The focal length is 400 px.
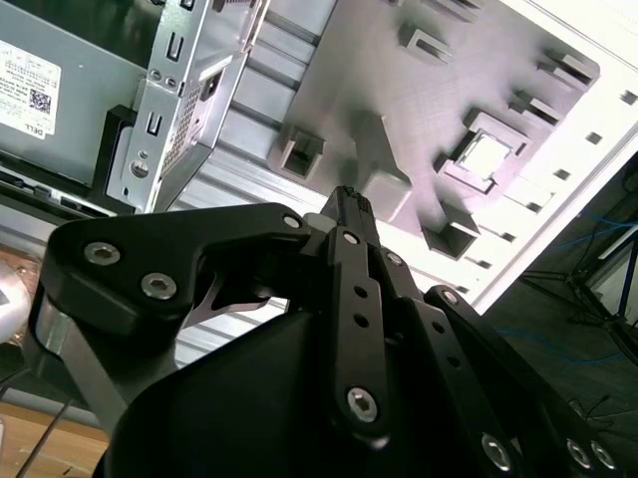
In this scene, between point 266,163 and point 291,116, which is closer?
point 291,116

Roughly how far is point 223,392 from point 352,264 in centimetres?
5.5

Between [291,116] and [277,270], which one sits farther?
[291,116]

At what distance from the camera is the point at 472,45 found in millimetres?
315

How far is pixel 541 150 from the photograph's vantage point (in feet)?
1.197

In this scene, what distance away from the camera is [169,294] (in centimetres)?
7.4

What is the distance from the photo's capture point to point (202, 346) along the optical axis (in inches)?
20.42

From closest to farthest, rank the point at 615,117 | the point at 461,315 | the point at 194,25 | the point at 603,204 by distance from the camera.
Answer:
the point at 461,315, the point at 194,25, the point at 615,117, the point at 603,204

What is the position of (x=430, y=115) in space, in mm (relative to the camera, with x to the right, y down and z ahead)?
(98, -107, 345)

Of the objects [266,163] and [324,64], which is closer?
[324,64]

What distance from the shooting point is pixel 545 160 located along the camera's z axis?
370mm

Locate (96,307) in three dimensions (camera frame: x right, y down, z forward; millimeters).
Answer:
(-40, 13, 70)

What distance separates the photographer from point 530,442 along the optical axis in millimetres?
85

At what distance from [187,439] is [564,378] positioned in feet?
6.986

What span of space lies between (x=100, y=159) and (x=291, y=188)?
21.2 cm

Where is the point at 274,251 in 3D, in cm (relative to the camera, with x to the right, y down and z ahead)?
(-1.2, 0.4, 11.2)

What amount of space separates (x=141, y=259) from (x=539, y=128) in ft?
1.205

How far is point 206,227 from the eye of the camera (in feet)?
0.319

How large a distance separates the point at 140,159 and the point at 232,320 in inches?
12.88

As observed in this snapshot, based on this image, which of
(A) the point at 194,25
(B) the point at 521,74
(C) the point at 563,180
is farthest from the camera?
(C) the point at 563,180

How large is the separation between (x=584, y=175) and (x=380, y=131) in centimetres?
22.1

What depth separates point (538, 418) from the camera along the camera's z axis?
86mm

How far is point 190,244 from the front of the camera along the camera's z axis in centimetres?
8.9
